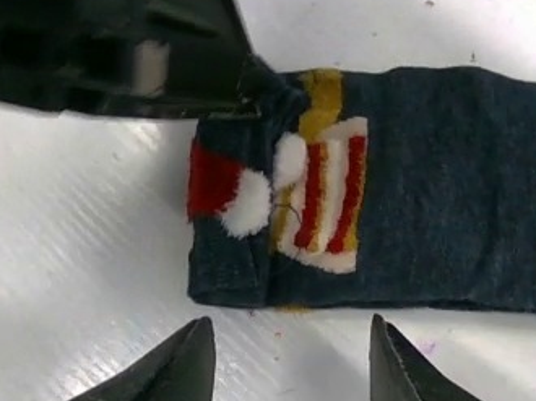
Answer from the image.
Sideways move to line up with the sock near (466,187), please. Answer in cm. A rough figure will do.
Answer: right: 5 cm
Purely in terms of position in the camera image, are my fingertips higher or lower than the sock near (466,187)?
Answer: lower
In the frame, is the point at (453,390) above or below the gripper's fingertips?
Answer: below
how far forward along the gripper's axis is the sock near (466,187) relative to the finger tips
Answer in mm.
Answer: 66 mm
